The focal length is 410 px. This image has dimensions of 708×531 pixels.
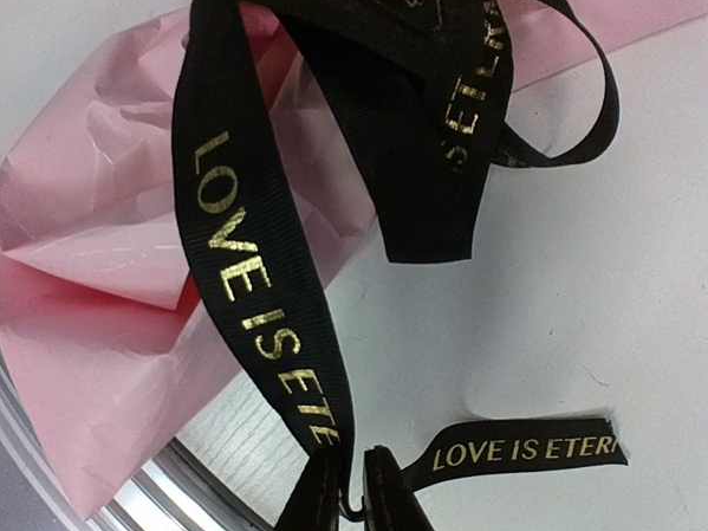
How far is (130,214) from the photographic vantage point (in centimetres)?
8.6

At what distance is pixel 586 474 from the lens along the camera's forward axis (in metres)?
0.149

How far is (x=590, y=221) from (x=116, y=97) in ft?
0.607

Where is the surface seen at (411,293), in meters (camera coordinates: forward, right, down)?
(0.158, 0.023, 0.011)

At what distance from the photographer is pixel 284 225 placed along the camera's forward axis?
0.071m

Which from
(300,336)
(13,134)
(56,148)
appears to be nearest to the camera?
(300,336)

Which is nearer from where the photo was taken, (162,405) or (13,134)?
(162,405)

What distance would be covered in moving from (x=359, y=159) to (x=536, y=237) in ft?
0.305

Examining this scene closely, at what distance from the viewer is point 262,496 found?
159mm

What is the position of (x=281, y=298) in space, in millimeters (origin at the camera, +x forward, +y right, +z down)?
(74, -13, 6)

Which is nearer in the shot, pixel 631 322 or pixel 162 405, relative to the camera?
pixel 162 405

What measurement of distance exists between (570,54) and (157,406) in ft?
0.680

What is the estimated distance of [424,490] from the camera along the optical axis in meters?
0.154

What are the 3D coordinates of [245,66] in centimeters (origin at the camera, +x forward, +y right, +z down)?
(6.8, -2.0, -3.7)

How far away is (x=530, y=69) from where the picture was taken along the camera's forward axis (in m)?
0.154

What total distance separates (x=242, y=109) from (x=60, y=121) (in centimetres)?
9.1

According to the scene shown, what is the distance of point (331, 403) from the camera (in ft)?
0.270

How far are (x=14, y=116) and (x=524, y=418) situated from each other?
32.0 cm

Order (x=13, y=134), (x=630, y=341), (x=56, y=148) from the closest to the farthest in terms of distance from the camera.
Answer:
(x=56, y=148), (x=630, y=341), (x=13, y=134)

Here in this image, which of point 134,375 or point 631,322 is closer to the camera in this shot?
point 134,375

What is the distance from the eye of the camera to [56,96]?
112 mm

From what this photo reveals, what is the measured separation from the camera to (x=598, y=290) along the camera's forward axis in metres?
0.152

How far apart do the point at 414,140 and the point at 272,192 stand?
0.044 metres
